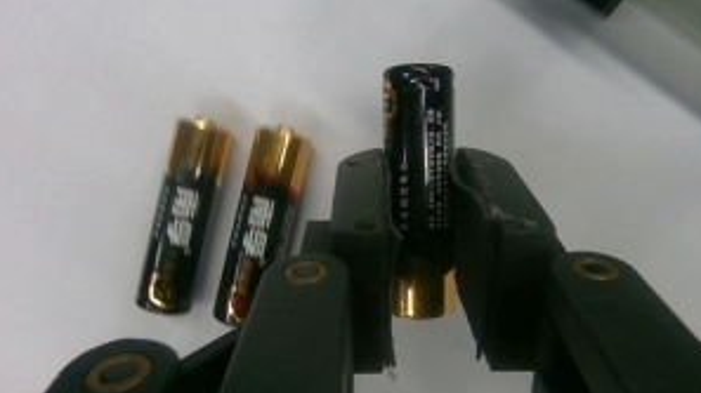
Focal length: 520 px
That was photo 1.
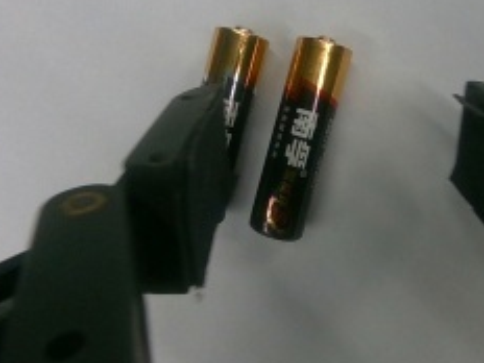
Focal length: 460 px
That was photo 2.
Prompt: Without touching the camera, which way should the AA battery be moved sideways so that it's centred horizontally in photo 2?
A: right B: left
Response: B

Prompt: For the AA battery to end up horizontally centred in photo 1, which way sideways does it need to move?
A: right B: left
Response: A

